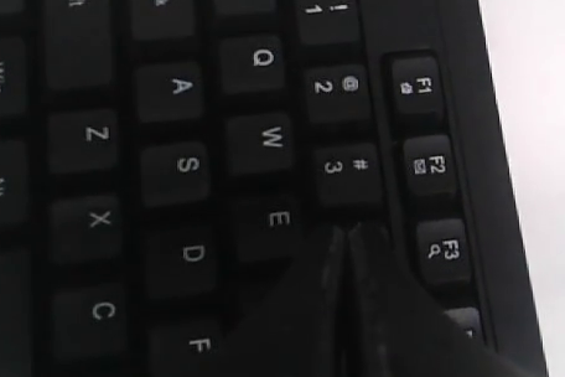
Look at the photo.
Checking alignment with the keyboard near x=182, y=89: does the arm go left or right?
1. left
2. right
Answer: 1
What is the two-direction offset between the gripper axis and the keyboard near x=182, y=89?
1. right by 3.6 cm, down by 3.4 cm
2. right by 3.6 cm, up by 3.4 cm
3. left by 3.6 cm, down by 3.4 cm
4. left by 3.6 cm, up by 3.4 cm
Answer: 4
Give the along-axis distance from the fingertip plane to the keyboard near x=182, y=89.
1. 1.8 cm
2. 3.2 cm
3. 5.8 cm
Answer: 2
